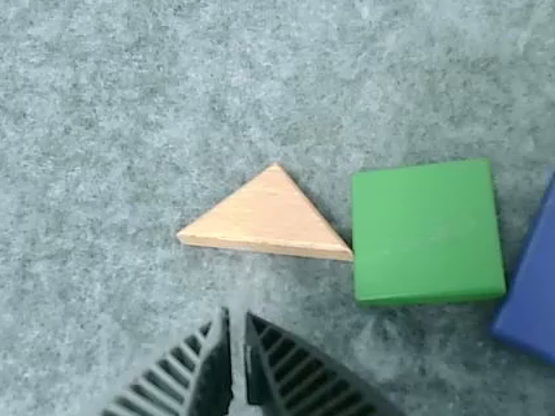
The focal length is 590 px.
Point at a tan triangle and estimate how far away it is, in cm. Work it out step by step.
Pixel: (265, 217)
Edge pixels: (264, 252), (273, 164)
Span in the image = sqrt((273 - 264)^2 + (252 - 164)^2) = 88 px
True span: about 2.7 cm
Distance = focal length * true span / span in the image = 590 * 2.7 / 88 = 18.1 cm
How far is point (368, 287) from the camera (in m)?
0.152
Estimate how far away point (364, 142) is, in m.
0.177
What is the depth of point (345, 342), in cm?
16.4
